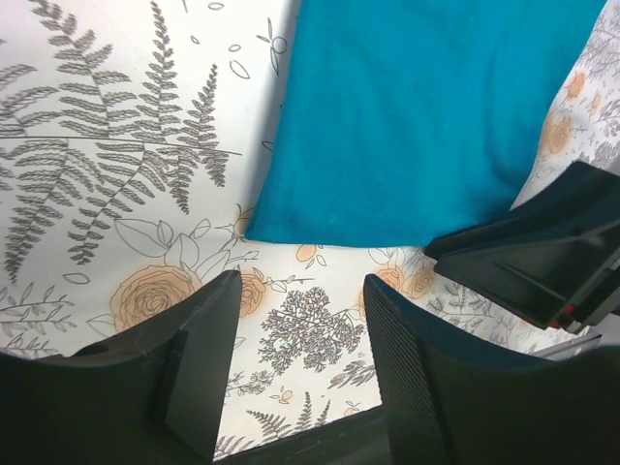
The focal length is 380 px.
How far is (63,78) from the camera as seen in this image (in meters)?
0.124

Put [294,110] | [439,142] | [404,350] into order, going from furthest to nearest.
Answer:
[439,142]
[294,110]
[404,350]

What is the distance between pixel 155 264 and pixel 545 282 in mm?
231

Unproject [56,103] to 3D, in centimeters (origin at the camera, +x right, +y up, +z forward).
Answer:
(-8.2, 4.4, 12.5)

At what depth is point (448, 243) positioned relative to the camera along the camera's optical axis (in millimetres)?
257

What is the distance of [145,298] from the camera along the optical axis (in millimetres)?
168

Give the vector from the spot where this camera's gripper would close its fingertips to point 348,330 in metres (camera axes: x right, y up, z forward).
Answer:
(0.032, -0.045, 0.104)

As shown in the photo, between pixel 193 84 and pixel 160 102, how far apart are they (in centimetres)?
1.4

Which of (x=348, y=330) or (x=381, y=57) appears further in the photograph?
(x=348, y=330)

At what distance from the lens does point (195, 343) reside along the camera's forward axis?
0.092 meters

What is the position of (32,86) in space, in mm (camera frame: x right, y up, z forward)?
(-87, 48, 120)

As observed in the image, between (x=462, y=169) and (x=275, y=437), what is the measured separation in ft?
0.705

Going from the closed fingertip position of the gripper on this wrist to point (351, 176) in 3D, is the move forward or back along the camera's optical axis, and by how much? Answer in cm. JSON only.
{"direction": "forward", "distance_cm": 4.1}

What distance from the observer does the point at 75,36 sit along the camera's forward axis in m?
0.121

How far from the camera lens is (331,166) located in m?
0.183

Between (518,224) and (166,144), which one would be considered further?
(518,224)

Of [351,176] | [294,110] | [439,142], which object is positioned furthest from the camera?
[439,142]

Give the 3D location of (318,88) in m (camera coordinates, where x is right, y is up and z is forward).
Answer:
(0.007, 0.066, 0.169)

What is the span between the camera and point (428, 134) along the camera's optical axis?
208 millimetres

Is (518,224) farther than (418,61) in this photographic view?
Yes

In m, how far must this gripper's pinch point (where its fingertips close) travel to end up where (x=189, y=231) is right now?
0.055

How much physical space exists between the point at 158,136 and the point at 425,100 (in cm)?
13.7

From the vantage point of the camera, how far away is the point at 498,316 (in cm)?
37.5

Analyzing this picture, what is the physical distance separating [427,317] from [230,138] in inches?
4.29

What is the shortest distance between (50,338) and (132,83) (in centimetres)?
10.6

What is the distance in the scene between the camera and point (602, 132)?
1.136ft

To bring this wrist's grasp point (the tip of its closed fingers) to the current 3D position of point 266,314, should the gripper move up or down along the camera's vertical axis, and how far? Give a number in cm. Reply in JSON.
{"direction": "down", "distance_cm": 2.5}
